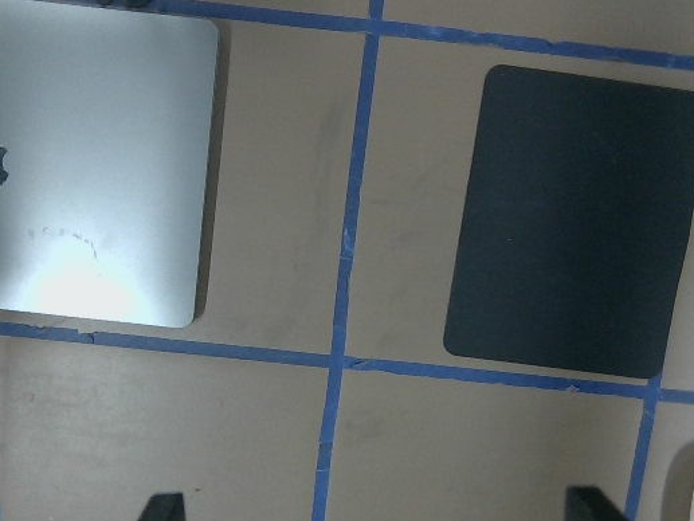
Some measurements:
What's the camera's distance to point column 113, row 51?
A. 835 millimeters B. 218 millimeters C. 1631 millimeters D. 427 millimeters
D. 427 millimeters
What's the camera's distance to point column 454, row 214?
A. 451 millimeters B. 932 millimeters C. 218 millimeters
A. 451 millimeters
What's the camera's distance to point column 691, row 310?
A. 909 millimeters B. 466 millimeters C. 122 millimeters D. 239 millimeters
B. 466 millimeters
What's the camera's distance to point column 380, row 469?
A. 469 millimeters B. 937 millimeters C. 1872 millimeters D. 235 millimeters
A. 469 millimeters
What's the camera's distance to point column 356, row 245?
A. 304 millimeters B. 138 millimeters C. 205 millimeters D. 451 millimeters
D. 451 millimeters
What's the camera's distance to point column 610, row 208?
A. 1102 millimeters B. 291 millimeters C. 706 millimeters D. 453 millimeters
D. 453 millimeters
